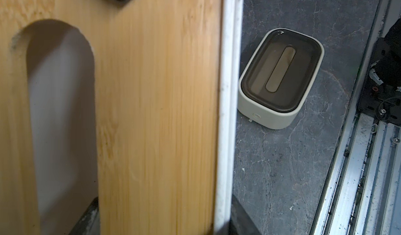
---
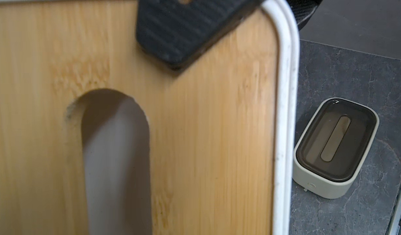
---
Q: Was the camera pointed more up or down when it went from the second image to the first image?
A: down
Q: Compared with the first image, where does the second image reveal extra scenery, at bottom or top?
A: top
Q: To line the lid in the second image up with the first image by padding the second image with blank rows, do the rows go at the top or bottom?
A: bottom
